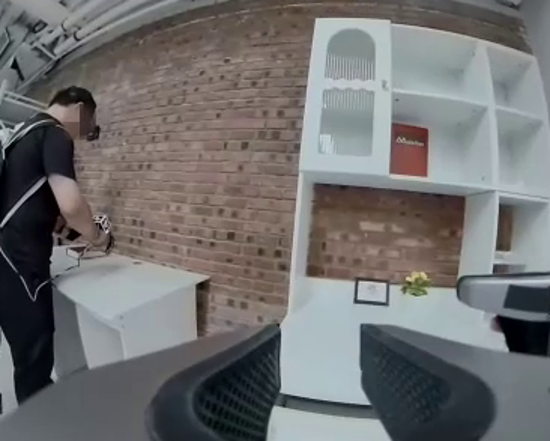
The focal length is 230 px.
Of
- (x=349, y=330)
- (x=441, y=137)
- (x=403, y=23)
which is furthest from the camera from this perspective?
(x=403, y=23)

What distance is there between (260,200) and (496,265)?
44.24 inches

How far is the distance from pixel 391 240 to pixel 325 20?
1007 mm

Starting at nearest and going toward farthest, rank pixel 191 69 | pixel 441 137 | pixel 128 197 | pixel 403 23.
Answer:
pixel 441 137, pixel 403 23, pixel 191 69, pixel 128 197

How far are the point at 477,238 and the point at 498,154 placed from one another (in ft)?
1.128

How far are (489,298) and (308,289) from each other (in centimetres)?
89.3

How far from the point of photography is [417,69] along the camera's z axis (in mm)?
822

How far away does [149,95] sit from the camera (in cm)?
140.0

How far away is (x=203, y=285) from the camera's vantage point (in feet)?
4.126

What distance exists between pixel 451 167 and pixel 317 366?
0.949 metres

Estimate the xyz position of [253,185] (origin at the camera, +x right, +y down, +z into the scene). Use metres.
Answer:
(-0.113, -0.175, 1.156)

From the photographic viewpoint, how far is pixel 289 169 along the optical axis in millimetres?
1098

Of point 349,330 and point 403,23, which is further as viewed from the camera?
point 403,23

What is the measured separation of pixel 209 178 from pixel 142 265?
0.661m

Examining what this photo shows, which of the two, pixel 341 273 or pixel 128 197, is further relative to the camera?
pixel 128 197

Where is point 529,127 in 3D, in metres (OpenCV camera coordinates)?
(1.049, -0.400, 0.538)

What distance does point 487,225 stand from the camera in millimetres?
607

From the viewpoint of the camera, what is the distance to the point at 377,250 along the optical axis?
97.2 centimetres

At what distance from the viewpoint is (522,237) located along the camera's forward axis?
24.50 inches

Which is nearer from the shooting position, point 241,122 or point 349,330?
point 349,330

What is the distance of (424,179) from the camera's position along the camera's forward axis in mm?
639

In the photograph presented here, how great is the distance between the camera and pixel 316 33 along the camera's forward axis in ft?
2.393

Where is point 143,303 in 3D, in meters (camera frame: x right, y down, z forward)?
(-0.513, 0.314, 0.826)
